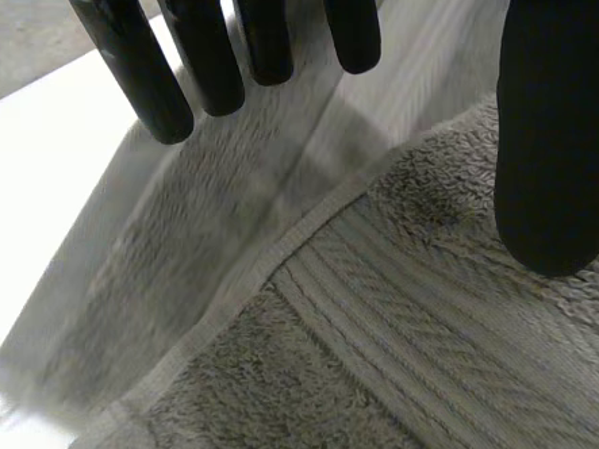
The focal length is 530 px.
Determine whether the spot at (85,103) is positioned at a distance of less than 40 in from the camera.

yes

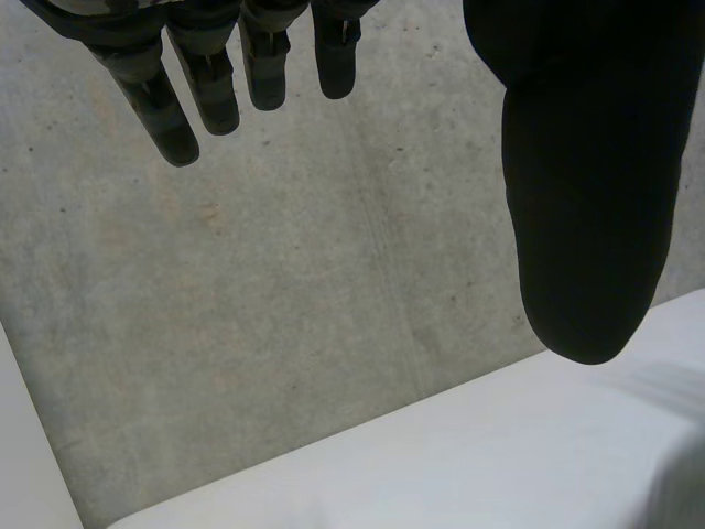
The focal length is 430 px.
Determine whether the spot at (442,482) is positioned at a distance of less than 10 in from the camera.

no

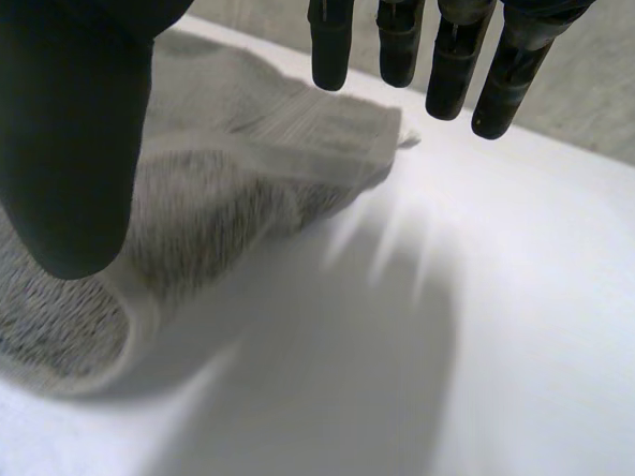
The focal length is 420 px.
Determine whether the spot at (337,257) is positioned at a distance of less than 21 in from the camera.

yes

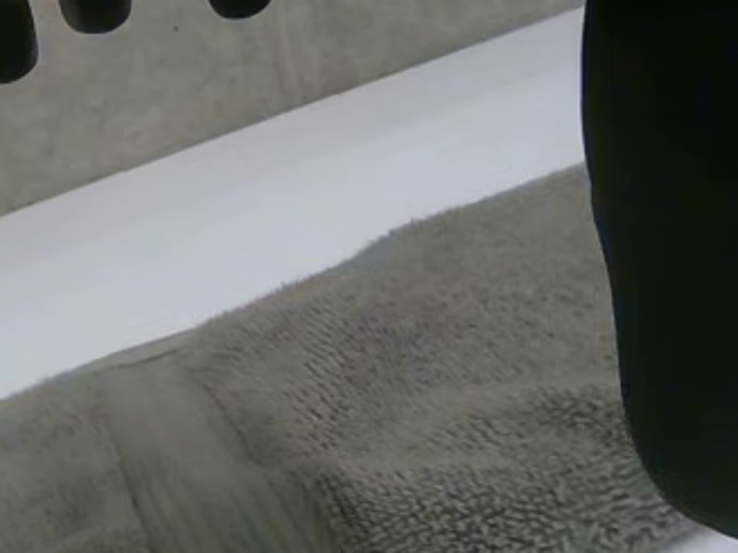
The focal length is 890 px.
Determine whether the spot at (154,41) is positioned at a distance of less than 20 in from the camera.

no

